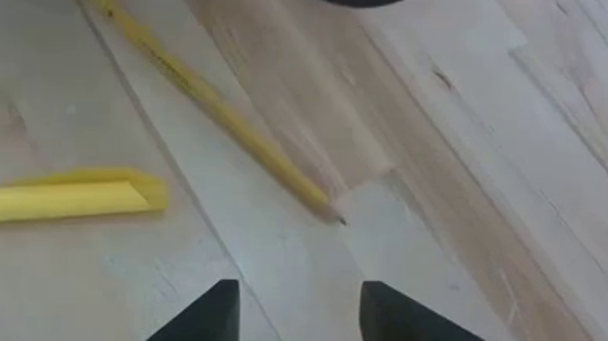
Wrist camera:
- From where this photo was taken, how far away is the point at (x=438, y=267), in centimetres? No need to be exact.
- 22 centimetres
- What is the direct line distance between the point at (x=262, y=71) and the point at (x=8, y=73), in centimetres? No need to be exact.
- 10 centimetres
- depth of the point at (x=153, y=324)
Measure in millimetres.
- 168 millimetres
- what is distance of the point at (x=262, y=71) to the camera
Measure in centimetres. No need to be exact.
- 23 centimetres
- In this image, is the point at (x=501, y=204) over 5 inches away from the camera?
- yes
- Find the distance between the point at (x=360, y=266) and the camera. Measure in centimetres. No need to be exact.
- 21 centimetres
